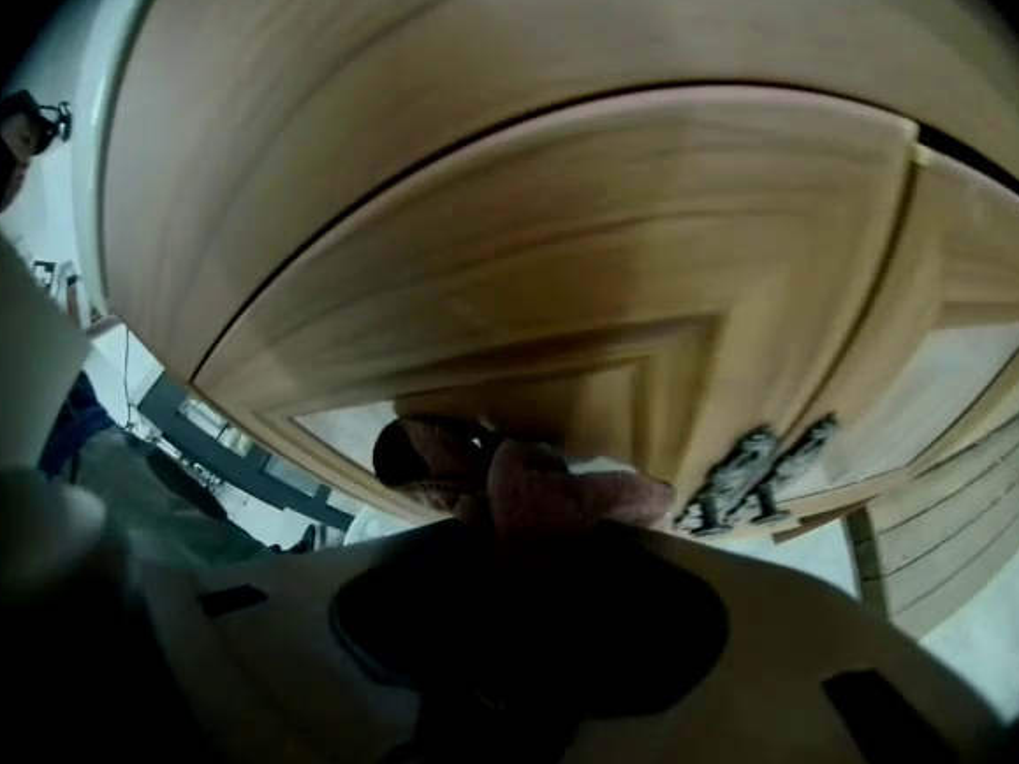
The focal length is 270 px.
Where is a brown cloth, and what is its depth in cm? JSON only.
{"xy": [514, 488], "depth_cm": 9.3}
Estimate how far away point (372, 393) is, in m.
0.081
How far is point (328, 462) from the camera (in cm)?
14.6
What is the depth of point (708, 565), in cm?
6.5
